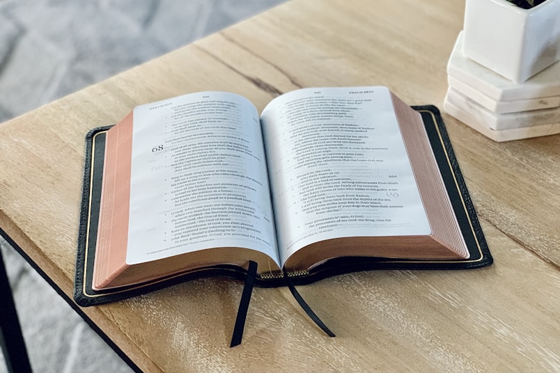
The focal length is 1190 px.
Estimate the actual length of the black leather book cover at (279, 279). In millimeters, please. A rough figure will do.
317
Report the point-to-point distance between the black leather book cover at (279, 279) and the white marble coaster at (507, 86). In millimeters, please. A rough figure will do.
264
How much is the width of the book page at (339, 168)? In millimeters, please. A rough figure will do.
138
